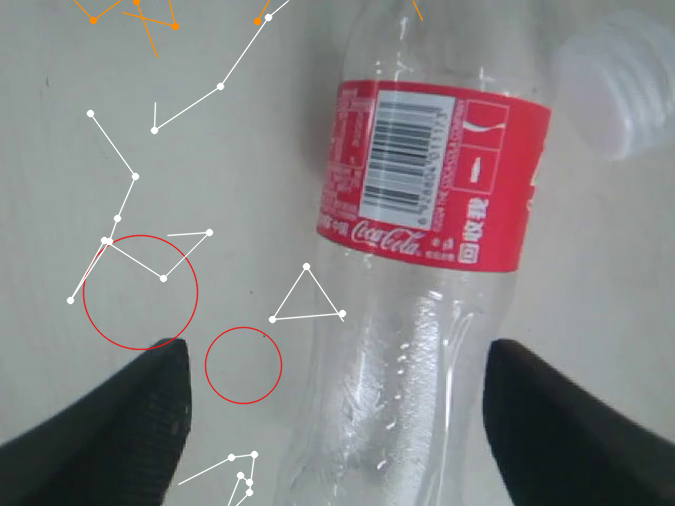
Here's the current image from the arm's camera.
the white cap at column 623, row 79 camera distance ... 0.147m
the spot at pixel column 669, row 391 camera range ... 0.197m
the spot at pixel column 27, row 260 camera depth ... 0.211m
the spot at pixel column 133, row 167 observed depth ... 0.202m
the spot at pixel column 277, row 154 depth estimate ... 0.197m
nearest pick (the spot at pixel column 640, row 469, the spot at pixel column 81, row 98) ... The spot at pixel column 640, row 469
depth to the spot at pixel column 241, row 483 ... 0.217m
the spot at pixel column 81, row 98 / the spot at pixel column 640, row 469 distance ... 0.207m
